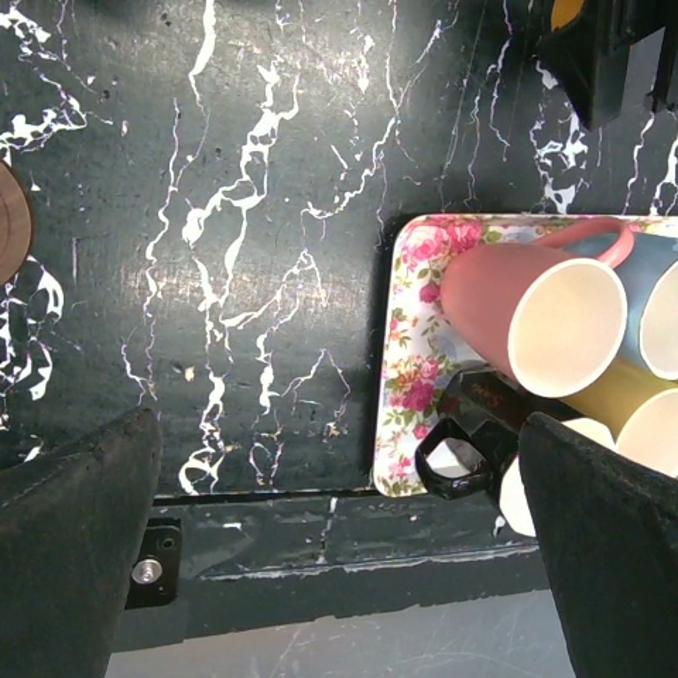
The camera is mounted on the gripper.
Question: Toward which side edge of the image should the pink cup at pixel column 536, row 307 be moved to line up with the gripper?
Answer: Left.

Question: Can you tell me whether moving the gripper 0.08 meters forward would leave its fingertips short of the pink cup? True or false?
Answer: True.

